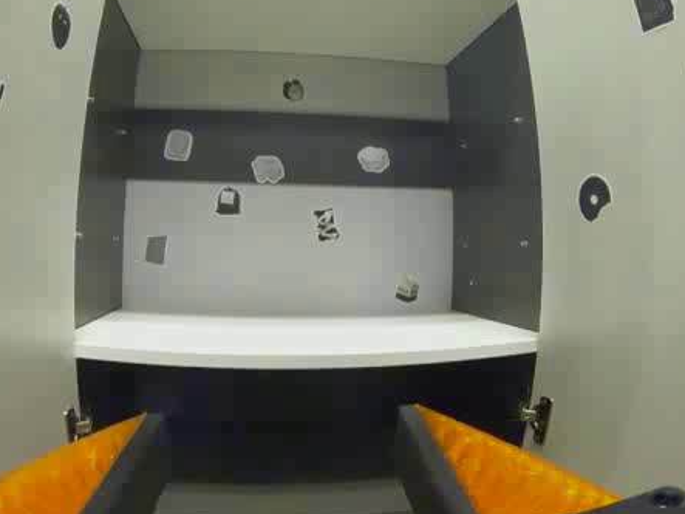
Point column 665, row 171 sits 0.362 metres from the camera.
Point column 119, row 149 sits 0.817 metres from the camera.
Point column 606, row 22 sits 0.405 metres from the camera.
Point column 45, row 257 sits 0.446 metres from the camera.
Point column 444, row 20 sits 0.752 metres from the camera.
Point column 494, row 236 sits 0.823 metres from the camera.
